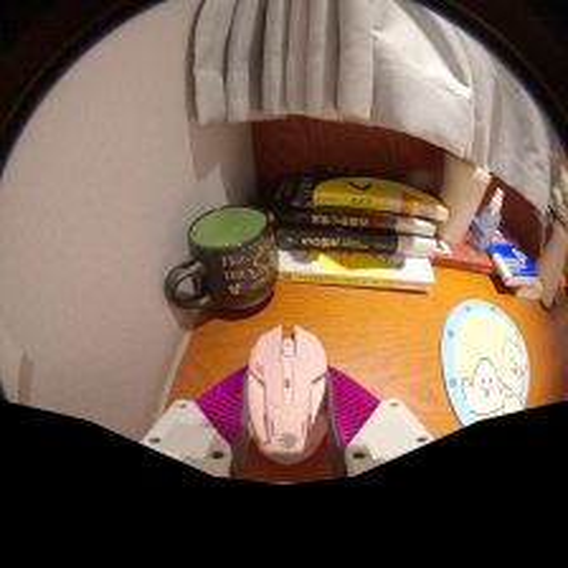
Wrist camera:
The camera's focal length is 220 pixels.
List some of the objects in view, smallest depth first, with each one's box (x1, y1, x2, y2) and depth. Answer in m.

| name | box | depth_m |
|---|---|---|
| black mug | [165, 205, 279, 309] | 0.187 |
| book | [314, 178, 449, 221] | 0.268 |
| book | [279, 251, 436, 292] | 0.270 |
| book | [276, 226, 436, 259] | 0.278 |
| book | [431, 231, 497, 274] | 0.283 |
| book | [264, 175, 436, 236] | 0.292 |

